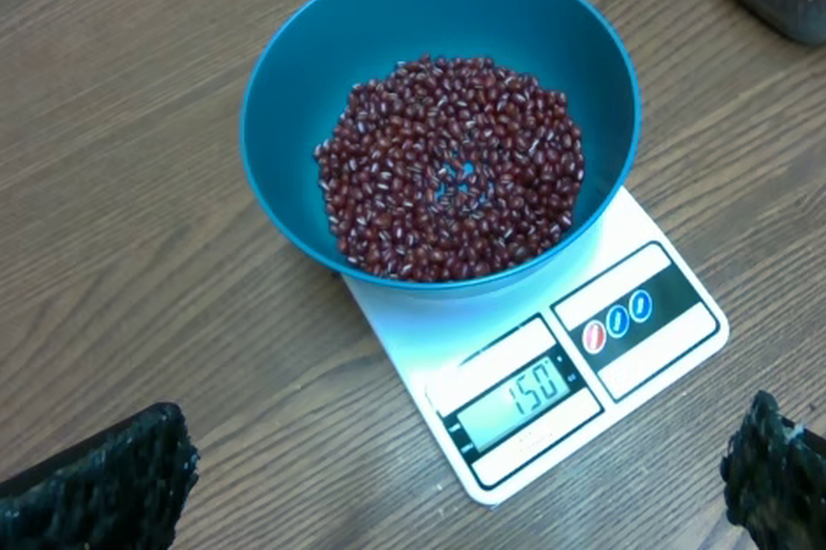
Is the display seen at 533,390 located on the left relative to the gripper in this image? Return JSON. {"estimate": false}
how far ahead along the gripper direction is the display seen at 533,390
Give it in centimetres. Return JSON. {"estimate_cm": 14.1}
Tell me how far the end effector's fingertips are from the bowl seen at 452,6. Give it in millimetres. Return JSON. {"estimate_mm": 246}
